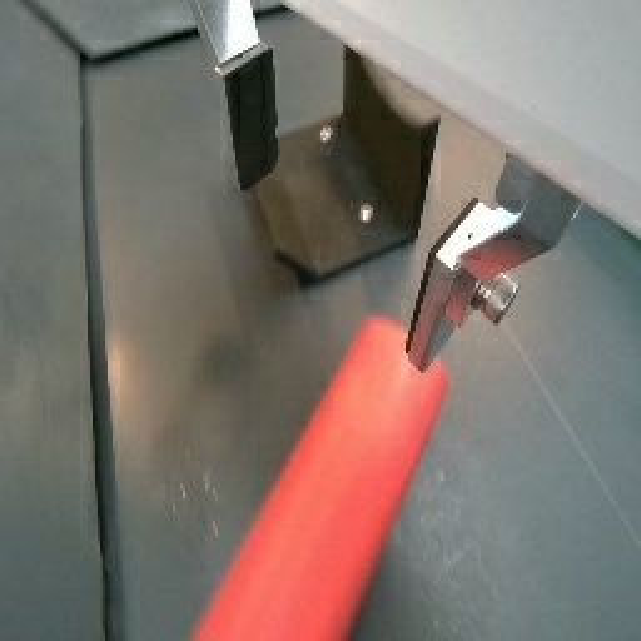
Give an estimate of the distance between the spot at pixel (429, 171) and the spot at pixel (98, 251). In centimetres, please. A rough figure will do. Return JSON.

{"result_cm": 24}

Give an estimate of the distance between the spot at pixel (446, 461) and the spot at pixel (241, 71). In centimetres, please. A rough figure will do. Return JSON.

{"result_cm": 18}

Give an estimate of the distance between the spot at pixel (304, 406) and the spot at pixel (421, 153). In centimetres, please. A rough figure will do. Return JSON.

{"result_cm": 13}

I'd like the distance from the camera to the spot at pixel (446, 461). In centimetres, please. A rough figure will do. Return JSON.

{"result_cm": 21}

